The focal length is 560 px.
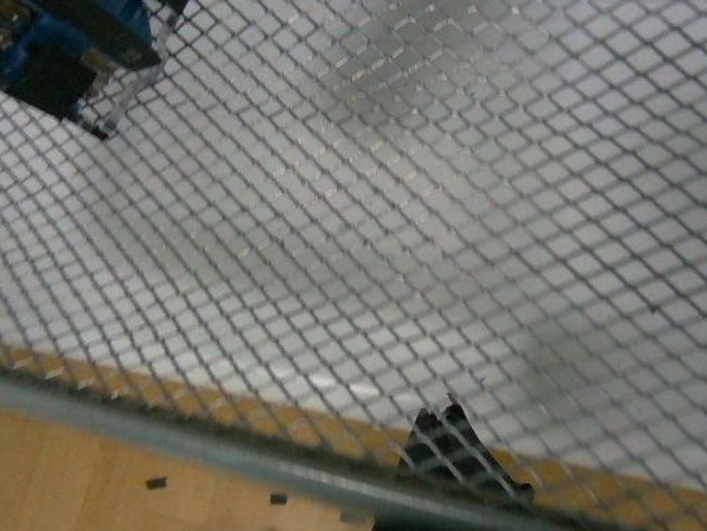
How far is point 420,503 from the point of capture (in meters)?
0.071

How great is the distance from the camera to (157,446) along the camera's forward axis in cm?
8.1

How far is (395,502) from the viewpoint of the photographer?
0.071m

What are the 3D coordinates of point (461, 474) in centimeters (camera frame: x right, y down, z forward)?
(1.5, 3.0, 7.7)

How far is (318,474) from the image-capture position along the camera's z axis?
7.7cm

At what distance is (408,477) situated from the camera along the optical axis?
76 millimetres

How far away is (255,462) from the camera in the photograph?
78 mm

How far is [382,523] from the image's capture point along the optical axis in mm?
69

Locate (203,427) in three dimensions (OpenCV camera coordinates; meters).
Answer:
(-0.022, 0.024, 0.082)

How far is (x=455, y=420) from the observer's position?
0.298 ft

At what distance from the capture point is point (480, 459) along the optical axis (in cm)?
8.0

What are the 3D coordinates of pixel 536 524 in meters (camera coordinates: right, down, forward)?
(0.023, 0.032, 0.066)
